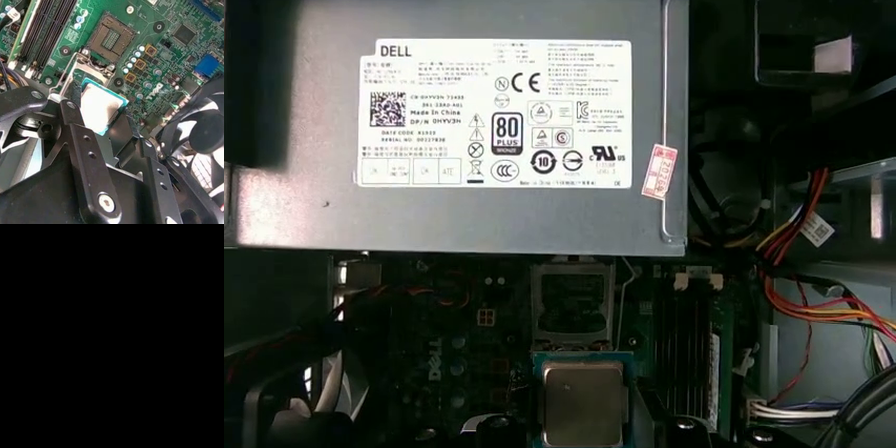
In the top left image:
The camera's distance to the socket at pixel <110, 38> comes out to 8.6 inches.
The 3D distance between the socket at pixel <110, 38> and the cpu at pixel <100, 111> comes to 4.3 inches.
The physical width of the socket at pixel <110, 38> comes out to 1.6 inches.
